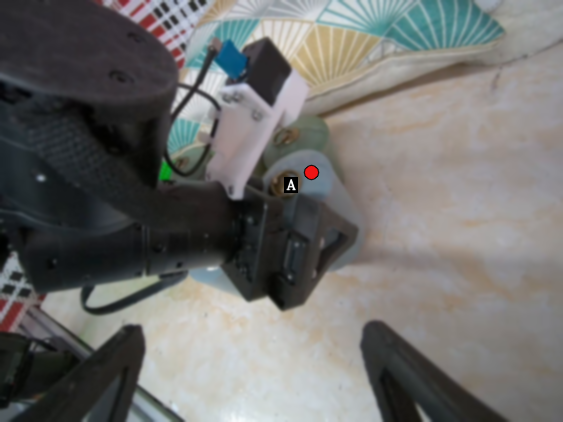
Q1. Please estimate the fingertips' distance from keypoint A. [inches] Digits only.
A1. 5.0

